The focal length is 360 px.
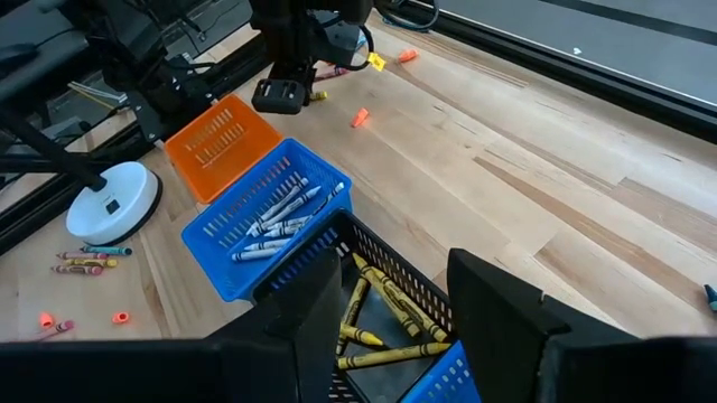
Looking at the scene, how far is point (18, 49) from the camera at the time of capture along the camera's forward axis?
78.7cm

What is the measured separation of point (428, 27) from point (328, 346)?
21.16 inches

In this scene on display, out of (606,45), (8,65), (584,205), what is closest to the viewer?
(584,205)

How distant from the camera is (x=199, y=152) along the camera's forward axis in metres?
0.50

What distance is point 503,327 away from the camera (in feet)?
0.23

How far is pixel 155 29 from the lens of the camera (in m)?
0.50

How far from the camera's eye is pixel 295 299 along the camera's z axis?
71 mm

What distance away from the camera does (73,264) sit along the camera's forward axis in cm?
47.3

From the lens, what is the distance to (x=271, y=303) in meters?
0.07

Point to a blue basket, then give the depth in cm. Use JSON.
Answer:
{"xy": [225, 263], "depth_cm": 38.7}

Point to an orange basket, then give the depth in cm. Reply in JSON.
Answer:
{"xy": [219, 139], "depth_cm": 50.5}

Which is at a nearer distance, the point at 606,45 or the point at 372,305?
the point at 372,305

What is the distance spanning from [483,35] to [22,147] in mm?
646

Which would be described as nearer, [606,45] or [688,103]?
[688,103]

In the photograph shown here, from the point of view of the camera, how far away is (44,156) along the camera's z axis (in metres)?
0.46

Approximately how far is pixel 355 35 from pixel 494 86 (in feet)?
0.58

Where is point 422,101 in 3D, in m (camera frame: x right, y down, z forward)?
(0.072, -0.125, 0.453)

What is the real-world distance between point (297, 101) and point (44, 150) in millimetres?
329

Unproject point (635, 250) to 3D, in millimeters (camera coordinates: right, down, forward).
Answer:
(215, 39, 287)
